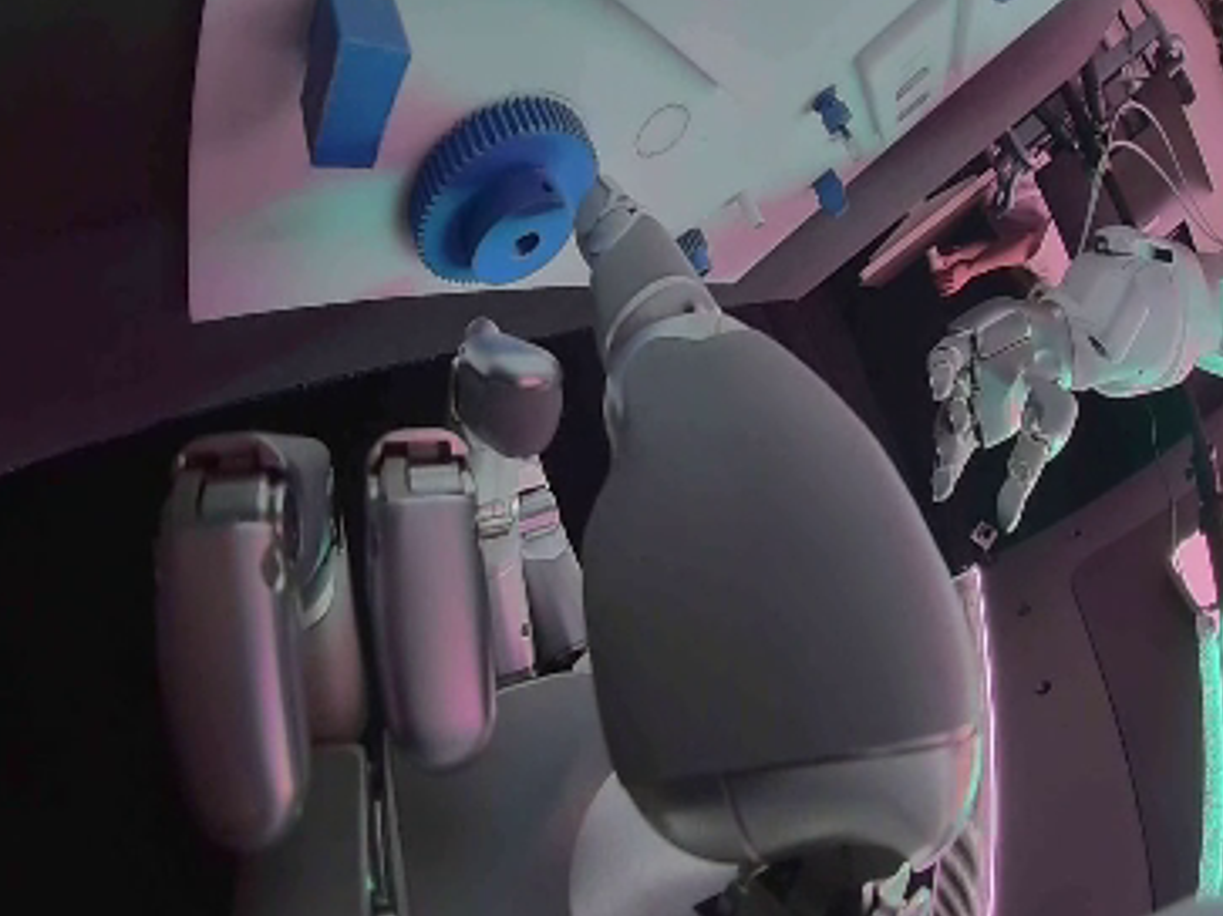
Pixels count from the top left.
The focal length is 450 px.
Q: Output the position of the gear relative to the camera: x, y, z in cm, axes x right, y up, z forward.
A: -2.9, 4.6, 11.4
